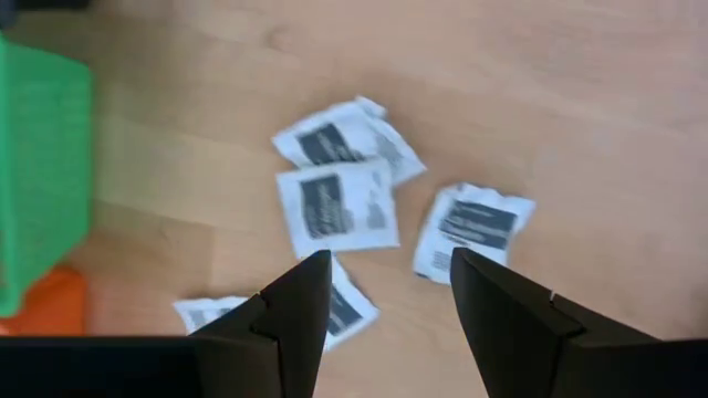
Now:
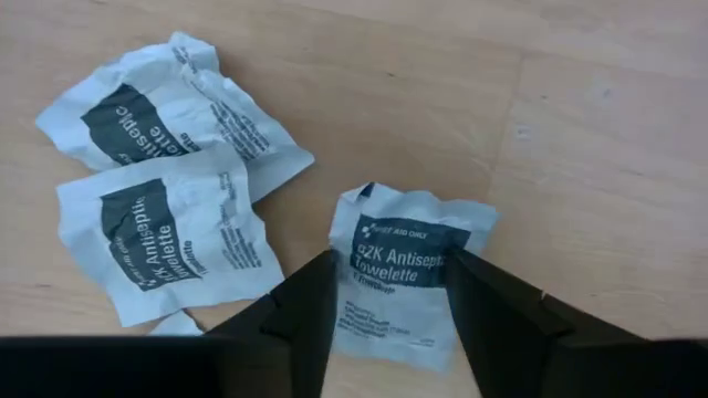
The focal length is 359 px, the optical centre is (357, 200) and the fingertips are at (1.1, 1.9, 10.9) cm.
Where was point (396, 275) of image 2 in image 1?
[472, 236]
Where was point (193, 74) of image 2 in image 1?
[371, 121]
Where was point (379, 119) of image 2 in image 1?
[466, 148]
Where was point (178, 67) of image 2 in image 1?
[363, 116]
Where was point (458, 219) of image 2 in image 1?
[512, 208]
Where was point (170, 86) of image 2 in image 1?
[356, 125]
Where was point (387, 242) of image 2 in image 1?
[469, 217]
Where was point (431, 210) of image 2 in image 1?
[497, 202]
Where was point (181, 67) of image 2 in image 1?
[365, 117]
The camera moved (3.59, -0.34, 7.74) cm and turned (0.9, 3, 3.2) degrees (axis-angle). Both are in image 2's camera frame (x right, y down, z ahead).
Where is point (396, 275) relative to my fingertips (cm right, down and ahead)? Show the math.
In image 1: (472, 236)
Lens distortion: small
Without the rotation = (472, 236) rotated by (-0.9, -3, -3.2) degrees = (454, 235)
Disparity in x = 454 - 396 = 58 px
Pixels from centre = 454 - 357 = 97 px
Depth = (focal length * move right - pixels from centre * move ahead) / disparity = (359 * 3.59 - 97 * 7.74) / 58 = (1288.81 - 750.78) / 58 = 538.03 / 58 = 9.3 cm
Right of the camera = (x - centre x) * depth / focal length = (396 - 357) * 9.3 / 359 = 1.0 cm
Down from the camera = (y - centre y) * depth / focal length = (275 - 200) * 9.3 / 359 = 1.9 cm
From the fingertips = (right, down, depth) - fingertips = (1.0, 1.9, 9.3) - (1.1, 1.9, 10.9) = (-0.1, 0.0, -1.6) cm
Between the fingers? yes
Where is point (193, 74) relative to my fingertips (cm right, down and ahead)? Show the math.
In image 1: (371, 121)
Lens distortion: small
Without the rotation = (371, 121) rotated by (-0.9, -3, -3.2) degrees = (348, 127)
Disparity in x = 348 - 193 = 155 px
Pixels from centre = 348 - 357 = -9 px
Depth = (focal length * move right - pixels from centre * move ahead) / disparity = (359 * 3.59 - (-9) * 7.74) / 155 = (1288.81 - (-69.66)) / 155 = 1358.47 / 155 = 8.8 cm
Right of the camera = (x - centre x) * depth / focal length = (193 - 357) * 8.8 / 359 = -4.0 cm
Down from the camera = (y - centre y) * depth / focal length = (74 - 200) * 8.8 / 359 = -3.1 cm
From the fingertips = (right, down, depth) - fingertips = (-4.0, -3.1, 8.8) - (1.1, 1.9, 10.9) = (-5.1, -5.0, -2.1) cm
Between the fingers? no
